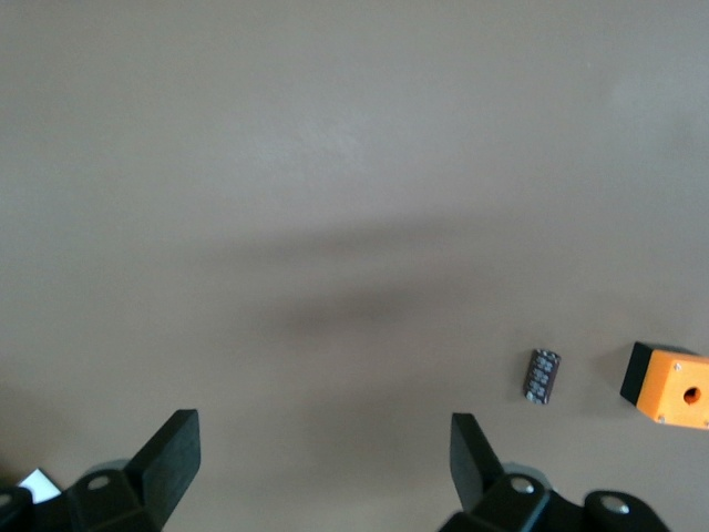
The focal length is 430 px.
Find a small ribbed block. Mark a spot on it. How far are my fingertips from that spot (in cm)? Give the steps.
Where the fingertips would meet: pixel (329, 423), depth ≈ 16.4 cm
Small ribbed block: pixel (542, 376), depth ≈ 52.3 cm
Ahead = object depth − fingertip depth = 52.3 − 16.4 = 35.9 cm
Right of the fingertips ≈ 23.7 cm
Down from the fingertips ≈ 7.3 cm
Distance = √(ahead² + right² + down²) = √(35.9² + 23.7² + 7.3²) = 43.6 cm
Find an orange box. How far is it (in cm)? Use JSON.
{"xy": [668, 385], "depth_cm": 48.9}
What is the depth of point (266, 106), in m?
0.469
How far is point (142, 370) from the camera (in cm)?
52.1
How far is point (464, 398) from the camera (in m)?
0.547
